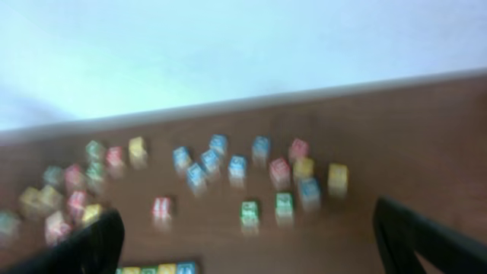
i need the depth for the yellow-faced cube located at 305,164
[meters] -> 0.479 m
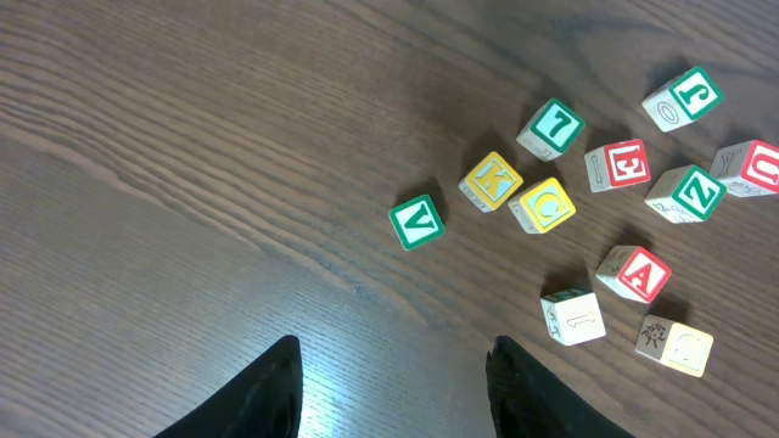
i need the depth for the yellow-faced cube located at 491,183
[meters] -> 0.271 m
